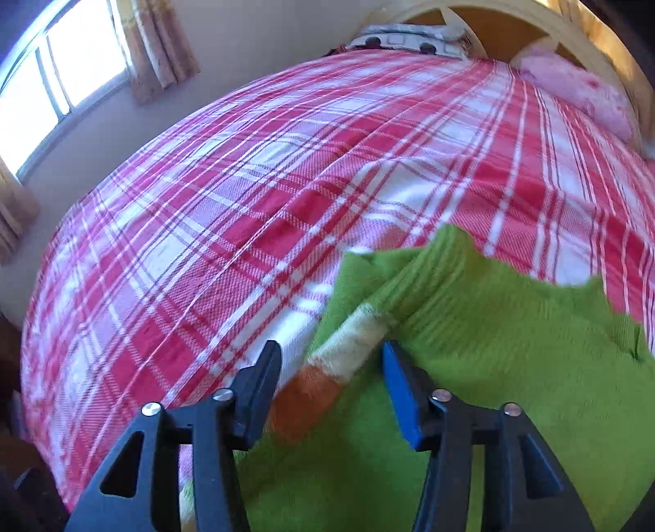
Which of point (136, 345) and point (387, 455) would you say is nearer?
point (387, 455)

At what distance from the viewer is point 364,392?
10.5 cm

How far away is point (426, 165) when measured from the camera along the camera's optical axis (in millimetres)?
207

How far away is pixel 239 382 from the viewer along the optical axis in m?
0.09

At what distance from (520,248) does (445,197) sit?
74 millimetres

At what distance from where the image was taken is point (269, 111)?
35.4 cm

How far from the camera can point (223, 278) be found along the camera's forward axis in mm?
174

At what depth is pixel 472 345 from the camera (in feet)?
0.35

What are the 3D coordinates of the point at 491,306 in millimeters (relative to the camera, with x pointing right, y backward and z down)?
(88, -117, 13)

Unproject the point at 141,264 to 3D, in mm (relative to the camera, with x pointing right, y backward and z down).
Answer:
(-190, -202, -18)

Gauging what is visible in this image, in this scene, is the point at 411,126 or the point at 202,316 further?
the point at 411,126

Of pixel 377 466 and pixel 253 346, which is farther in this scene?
pixel 253 346

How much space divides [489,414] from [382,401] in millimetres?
49

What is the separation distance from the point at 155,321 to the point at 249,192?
14.5 centimetres

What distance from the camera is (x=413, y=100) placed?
12.38 inches

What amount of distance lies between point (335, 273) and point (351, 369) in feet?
0.23

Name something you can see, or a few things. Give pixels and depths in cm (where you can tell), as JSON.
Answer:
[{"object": "striped sleeve", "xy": [339, 343], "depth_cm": 11.4}, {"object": "pink cloth", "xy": [573, 85]}, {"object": "green garment", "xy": [491, 327], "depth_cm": 11.1}, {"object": "plaid bed cover", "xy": [245, 204], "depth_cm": 21.7}, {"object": "curtained window", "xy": [61, 69]}, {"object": "patterned pillow", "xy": [409, 39]}]

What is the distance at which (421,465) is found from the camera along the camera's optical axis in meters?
0.08
